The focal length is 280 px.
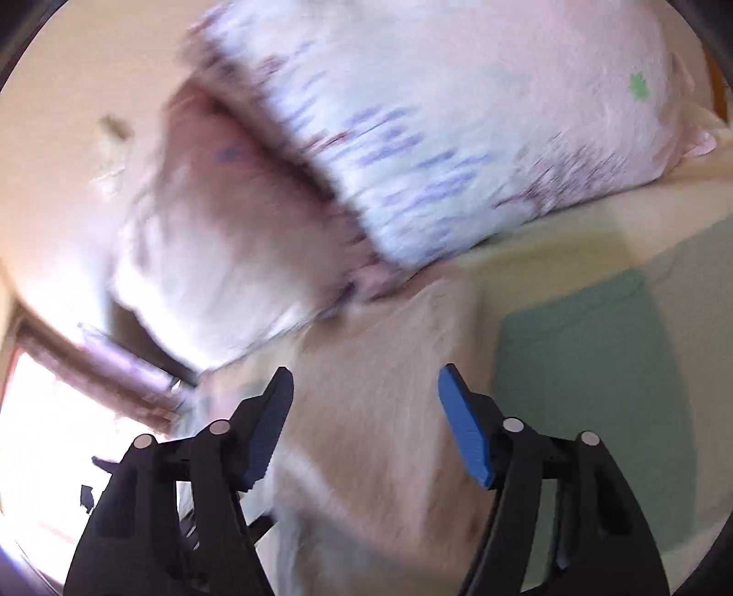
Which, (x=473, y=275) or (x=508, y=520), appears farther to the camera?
(x=473, y=275)

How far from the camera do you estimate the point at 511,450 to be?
64mm

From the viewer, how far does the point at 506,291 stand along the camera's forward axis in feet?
0.628

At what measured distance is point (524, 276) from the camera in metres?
0.185

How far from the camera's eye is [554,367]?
14.6 cm

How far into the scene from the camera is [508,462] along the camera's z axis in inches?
2.38

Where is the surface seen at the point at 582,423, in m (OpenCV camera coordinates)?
(0.128, 0.073, 0.118)

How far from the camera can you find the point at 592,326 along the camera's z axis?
137mm

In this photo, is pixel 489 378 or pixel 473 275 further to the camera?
pixel 473 275

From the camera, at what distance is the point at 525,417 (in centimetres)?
14.2

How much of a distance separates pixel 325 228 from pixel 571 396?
0.889 ft

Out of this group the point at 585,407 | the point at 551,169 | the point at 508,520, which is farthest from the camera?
the point at 551,169

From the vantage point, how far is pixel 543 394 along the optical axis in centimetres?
14.3

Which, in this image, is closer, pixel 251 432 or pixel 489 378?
pixel 251 432

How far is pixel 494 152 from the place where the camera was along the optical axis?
17.3cm

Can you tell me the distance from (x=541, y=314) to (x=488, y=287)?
50mm

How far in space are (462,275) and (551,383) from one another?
11.7 cm

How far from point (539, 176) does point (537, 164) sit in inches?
0.45

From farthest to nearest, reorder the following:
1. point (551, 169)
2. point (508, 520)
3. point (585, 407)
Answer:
point (551, 169)
point (585, 407)
point (508, 520)

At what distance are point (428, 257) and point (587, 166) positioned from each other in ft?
0.555

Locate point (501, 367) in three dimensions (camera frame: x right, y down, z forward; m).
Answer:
(0.091, 0.045, 0.170)

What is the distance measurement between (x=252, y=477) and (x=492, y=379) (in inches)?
6.21

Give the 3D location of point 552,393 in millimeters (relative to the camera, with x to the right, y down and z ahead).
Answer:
(115, 57, 139)
